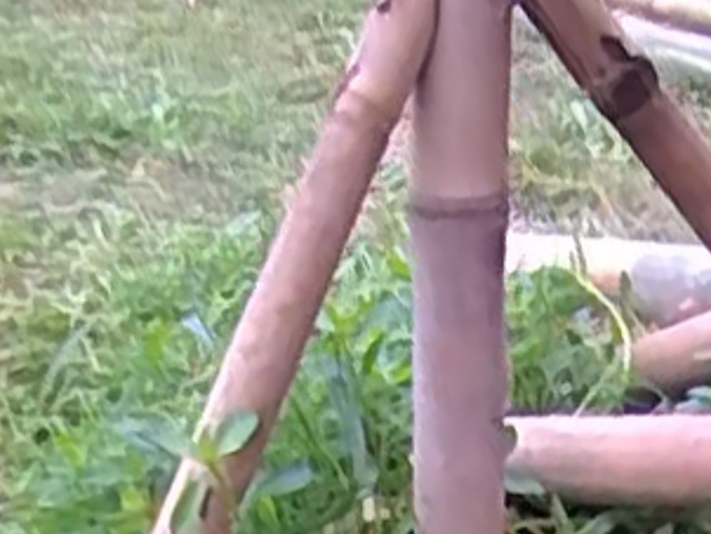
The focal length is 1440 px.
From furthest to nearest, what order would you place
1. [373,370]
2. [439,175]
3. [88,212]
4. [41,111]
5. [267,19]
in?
[267,19], [41,111], [88,212], [373,370], [439,175]

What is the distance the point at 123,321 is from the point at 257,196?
336mm

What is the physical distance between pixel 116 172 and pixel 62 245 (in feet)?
0.744

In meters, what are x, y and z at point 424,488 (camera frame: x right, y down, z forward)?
(0.042, 0.133, 0.862)

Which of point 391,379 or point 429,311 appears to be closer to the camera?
point 429,311

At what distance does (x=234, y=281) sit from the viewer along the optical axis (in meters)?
1.317

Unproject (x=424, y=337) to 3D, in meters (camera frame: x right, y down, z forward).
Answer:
(0.039, 0.040, 0.809)

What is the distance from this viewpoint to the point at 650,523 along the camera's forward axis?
0.979m

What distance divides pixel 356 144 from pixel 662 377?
0.472m

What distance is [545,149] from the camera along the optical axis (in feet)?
5.725

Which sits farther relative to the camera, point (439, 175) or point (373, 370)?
point (373, 370)

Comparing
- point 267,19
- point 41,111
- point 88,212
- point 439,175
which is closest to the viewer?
point 439,175

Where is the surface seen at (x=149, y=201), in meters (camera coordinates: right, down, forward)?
(-0.216, -0.068, 1.572)

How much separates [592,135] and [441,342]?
1.087 metres

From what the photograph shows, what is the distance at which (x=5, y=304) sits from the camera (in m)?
1.295

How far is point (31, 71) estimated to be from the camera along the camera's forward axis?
1.860 m

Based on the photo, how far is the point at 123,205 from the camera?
1.535 meters

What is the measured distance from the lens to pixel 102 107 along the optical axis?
1770mm

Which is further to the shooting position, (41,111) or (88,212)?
(41,111)

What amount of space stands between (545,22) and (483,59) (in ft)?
0.131

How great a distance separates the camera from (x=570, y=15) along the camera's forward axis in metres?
0.767

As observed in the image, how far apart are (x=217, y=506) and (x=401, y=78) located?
0.793ft

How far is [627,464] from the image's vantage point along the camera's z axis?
0.942 m
